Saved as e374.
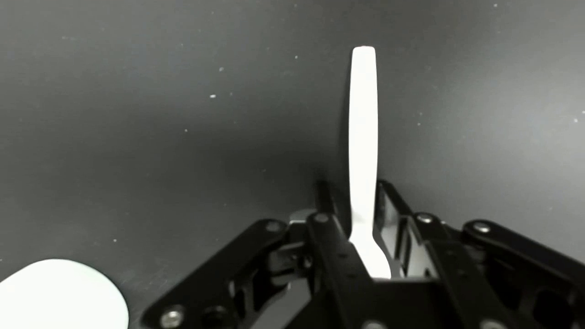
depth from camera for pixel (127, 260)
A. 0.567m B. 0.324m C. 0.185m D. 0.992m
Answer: C
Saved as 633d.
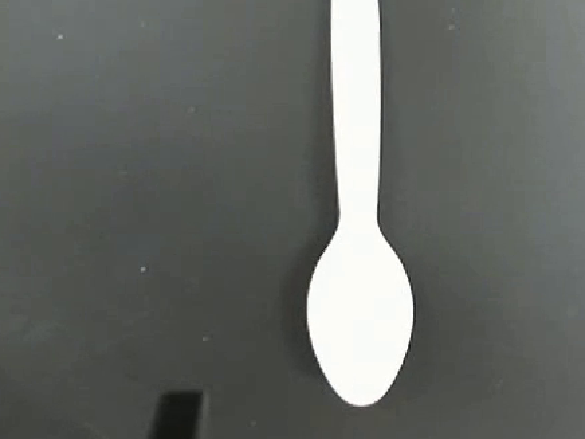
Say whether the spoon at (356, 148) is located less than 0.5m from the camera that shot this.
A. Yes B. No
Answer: A
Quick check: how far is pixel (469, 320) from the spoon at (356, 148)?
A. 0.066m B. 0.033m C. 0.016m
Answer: A
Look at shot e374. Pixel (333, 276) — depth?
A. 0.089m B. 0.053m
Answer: A
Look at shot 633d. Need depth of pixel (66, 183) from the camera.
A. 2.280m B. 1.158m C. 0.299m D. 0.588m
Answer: C
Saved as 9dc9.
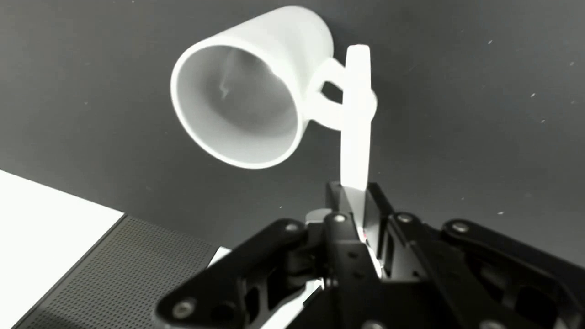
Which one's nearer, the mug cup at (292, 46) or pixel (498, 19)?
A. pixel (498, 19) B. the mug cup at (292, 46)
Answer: B
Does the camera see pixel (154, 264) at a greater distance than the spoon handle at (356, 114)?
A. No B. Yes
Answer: B
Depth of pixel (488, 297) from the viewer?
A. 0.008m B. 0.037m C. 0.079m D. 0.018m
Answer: C
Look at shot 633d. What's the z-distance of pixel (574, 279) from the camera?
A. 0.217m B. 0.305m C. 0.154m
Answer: B
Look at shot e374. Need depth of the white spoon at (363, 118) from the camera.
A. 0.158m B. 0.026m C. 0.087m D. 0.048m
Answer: A
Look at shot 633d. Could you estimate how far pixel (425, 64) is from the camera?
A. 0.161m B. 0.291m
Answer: B
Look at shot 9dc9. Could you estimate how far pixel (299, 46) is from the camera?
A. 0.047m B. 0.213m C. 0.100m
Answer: B
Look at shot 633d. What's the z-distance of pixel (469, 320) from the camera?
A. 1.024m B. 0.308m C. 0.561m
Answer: B
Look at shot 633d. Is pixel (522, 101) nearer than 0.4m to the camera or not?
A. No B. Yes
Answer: B
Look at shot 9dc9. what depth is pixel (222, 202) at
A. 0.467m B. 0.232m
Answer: A
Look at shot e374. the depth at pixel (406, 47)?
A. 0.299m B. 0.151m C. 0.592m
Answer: B
